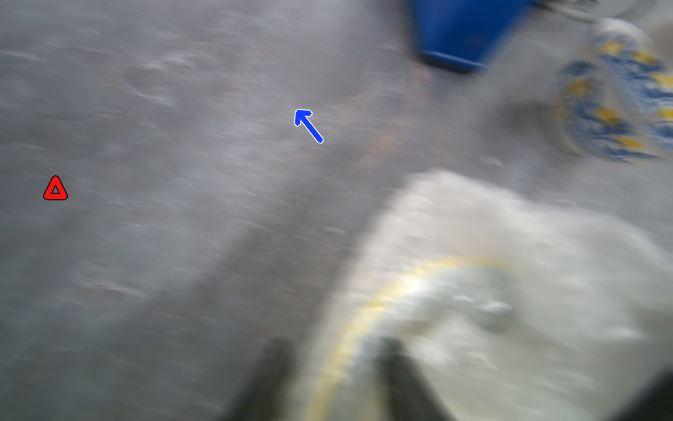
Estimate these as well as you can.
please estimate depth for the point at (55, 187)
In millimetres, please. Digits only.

95

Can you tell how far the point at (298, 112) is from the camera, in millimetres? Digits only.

138

